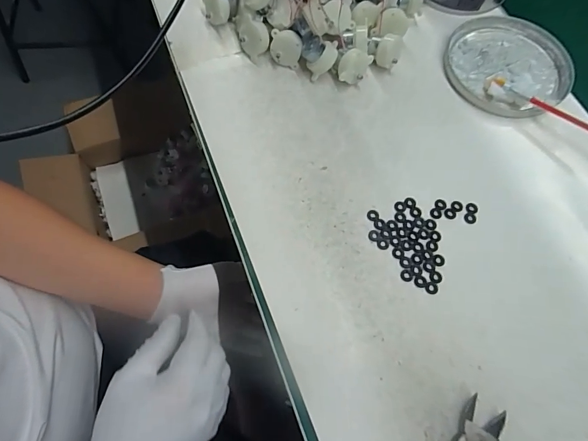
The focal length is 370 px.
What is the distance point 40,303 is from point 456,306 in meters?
0.381

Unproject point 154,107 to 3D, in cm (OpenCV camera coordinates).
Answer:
(-41.0, -32.8, 105.0)

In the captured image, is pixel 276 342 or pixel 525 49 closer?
pixel 276 342

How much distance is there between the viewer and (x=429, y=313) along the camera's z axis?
309mm

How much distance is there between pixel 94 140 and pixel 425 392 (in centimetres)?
98.0

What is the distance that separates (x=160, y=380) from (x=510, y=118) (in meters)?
0.410

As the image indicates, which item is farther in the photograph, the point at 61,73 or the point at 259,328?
the point at 61,73

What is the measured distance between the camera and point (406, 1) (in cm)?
41.3

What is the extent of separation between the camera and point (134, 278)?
1.260ft

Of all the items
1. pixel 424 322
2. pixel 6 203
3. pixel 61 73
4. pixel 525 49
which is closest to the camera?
pixel 424 322

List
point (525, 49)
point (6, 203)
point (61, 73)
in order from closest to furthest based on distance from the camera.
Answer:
point (6, 203) < point (525, 49) < point (61, 73)

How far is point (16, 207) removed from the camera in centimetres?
34.4

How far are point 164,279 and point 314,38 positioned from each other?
0.292 meters

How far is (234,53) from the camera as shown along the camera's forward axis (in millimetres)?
395

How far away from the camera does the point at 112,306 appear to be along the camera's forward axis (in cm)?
37.6

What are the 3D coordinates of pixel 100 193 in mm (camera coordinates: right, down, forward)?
(-539, -75, 993)

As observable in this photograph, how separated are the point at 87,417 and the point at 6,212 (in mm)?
210

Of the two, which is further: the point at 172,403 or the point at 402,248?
the point at 402,248

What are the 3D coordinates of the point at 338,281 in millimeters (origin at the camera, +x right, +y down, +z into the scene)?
(37, 52, 315)

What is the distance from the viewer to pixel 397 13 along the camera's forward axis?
39.7cm

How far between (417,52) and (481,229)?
20.2 centimetres

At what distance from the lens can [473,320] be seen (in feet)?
1.020

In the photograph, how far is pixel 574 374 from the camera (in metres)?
0.305
